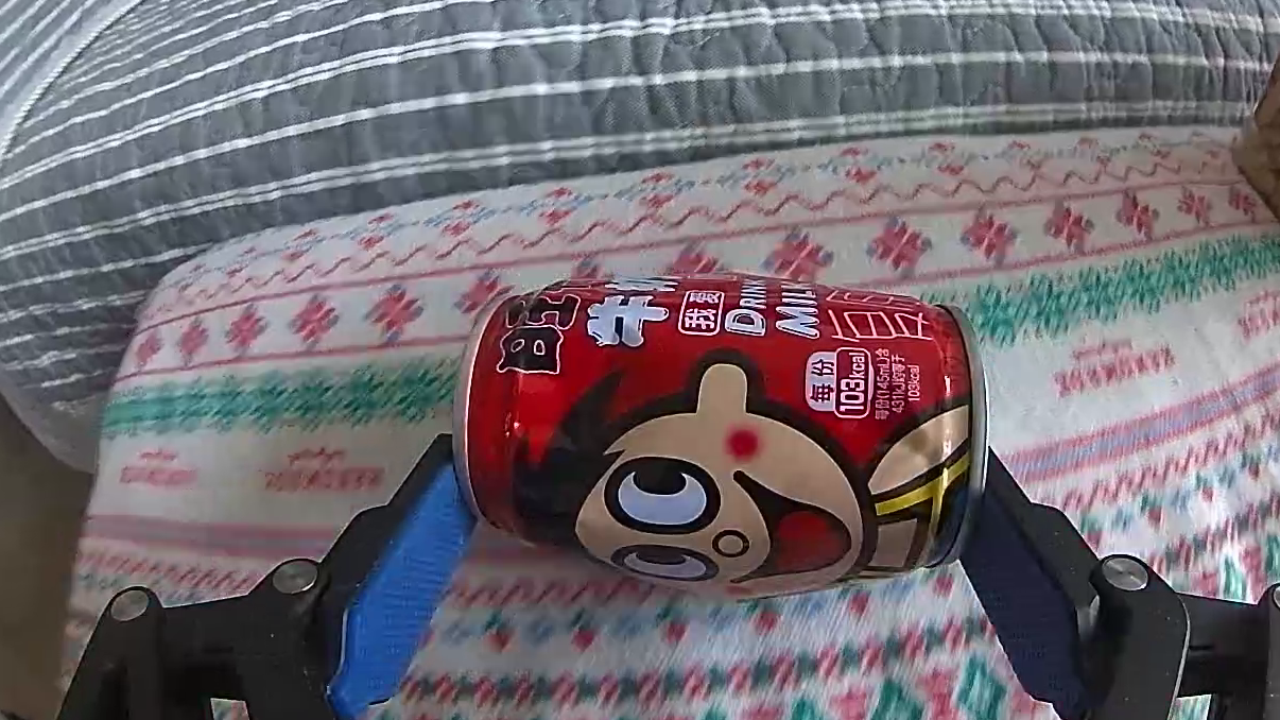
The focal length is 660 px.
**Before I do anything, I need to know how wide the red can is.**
2.0 in

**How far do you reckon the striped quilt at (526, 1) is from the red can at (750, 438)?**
7.3 in

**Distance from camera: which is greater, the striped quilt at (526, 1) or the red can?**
the striped quilt

